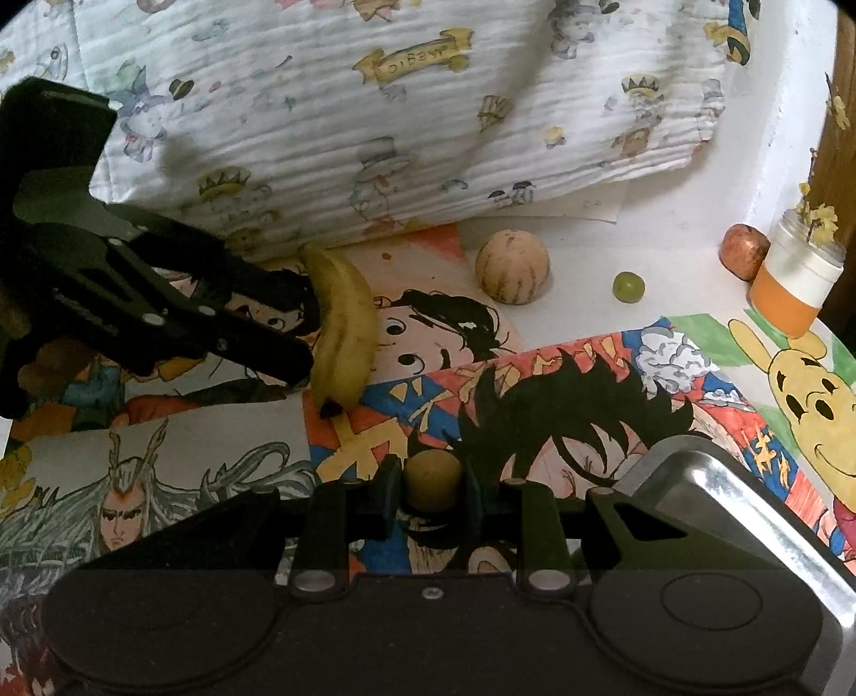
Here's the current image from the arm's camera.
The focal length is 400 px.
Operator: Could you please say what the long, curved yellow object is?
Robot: It is a banana.
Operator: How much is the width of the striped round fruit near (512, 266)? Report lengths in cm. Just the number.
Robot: 5.2
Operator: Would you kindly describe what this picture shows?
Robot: A dark gripper holds a small round brownish object above a surface covered in character drawings, while another gripper is beside a banana, with other round items, a metal tray and a printed cloth nearby.
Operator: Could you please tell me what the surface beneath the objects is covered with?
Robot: Colourful cartoon and anime-style drawings
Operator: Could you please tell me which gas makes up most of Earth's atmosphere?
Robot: Nitrogen
